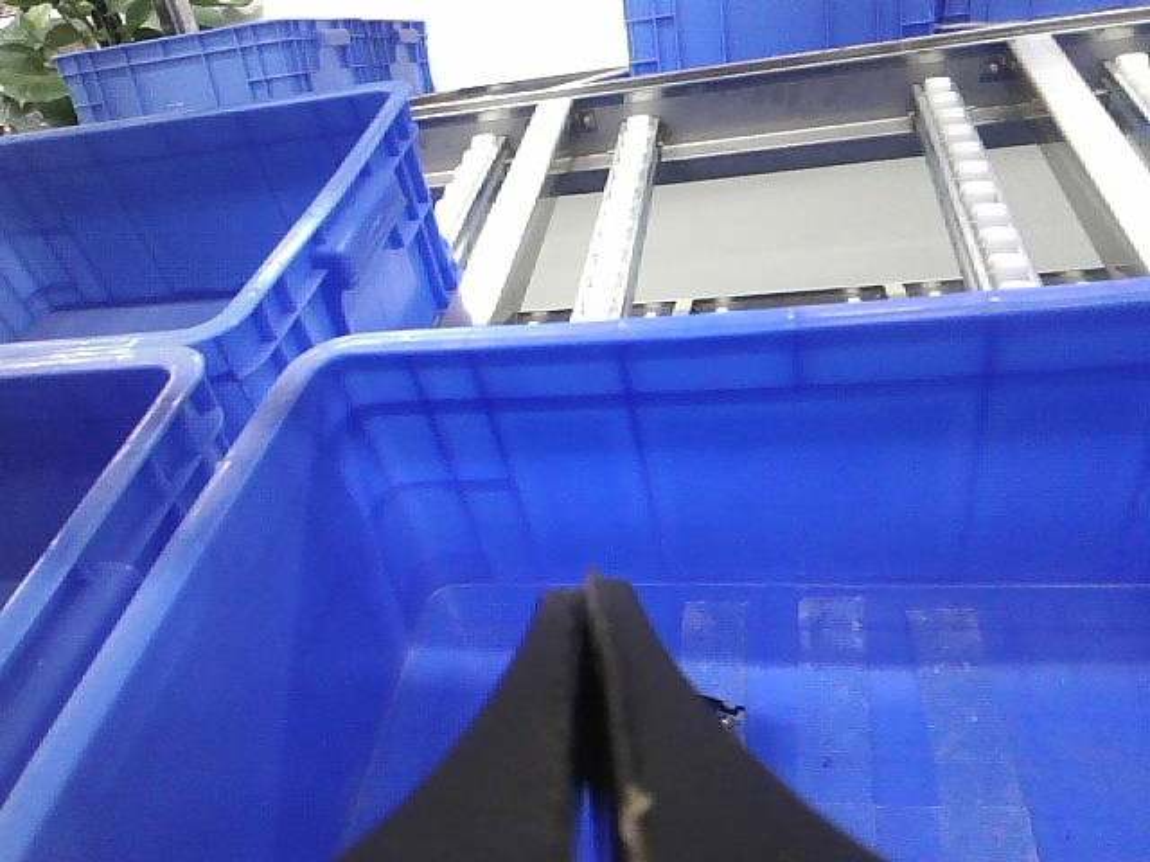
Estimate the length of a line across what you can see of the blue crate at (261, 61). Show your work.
Physical span ≈ 66.4 cm
Edges: (65, 81), (425, 49)
Apparent span = √((425 − 65)² + (81 − 49)²) = 361 px
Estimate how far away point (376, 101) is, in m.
0.638
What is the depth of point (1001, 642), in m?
0.391
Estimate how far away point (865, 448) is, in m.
0.366
